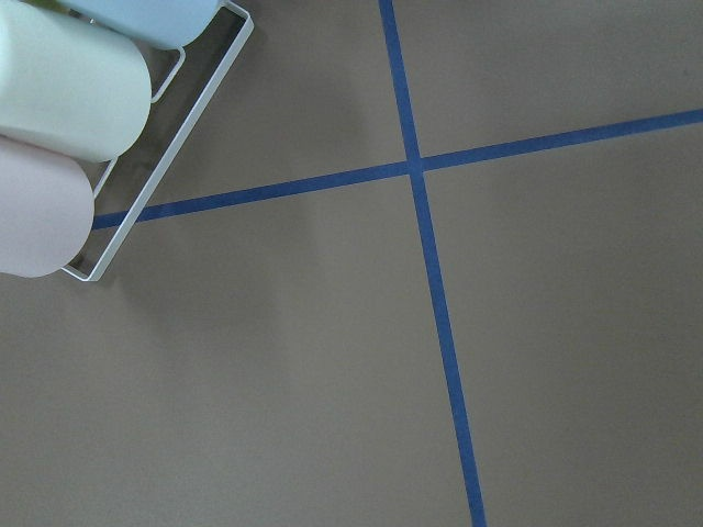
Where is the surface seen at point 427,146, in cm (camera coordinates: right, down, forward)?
(5.6, -8.9, 37.9)

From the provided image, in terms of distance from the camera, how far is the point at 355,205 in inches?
14.98

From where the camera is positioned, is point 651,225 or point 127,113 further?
point 651,225

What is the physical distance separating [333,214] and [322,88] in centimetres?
9.6

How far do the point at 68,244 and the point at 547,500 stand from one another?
0.358 meters

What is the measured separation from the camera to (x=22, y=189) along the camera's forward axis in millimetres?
249

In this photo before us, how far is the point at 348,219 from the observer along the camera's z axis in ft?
1.248

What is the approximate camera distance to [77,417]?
1.257 ft

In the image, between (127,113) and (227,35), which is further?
(227,35)

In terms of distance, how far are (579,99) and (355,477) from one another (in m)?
0.323

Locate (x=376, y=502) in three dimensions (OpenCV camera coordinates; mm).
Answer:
(18, 172, 373)

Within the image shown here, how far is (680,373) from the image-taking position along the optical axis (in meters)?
0.368

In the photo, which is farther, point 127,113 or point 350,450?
point 350,450

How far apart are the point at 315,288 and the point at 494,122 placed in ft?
0.593

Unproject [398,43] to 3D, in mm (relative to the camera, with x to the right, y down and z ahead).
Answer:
(35, -167, 383)

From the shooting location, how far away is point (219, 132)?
385 millimetres

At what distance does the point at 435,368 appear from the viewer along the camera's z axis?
37.5 centimetres

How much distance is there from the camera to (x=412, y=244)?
0.378 meters

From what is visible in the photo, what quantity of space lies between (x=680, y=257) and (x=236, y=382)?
1.108 feet

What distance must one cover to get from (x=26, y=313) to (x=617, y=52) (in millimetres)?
484

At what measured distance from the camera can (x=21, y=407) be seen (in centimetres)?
38.5
